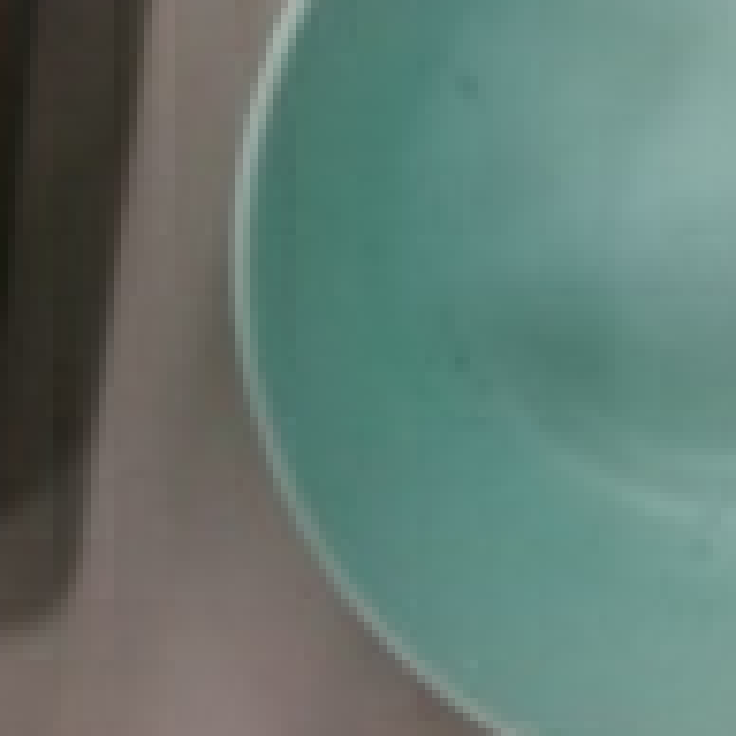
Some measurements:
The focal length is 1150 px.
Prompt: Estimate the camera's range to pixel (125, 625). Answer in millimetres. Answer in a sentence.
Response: In camera coordinates, pixel (125, 625) has a depth of 196 millimetres.

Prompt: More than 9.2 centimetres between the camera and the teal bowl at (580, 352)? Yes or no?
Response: Yes.

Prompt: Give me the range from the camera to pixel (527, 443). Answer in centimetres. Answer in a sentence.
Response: The estimated depth of pixel (527, 443) from the camera is 16.8 centimetres.

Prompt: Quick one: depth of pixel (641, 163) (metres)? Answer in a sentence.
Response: Pixel (641, 163) appears at a camera distance of 0.167 metres.

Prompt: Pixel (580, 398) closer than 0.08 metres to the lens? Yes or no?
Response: No.

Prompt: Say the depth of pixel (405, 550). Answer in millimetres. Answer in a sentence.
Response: Relative to the camera, pixel (405, 550) sits at a depth of 145 millimetres.

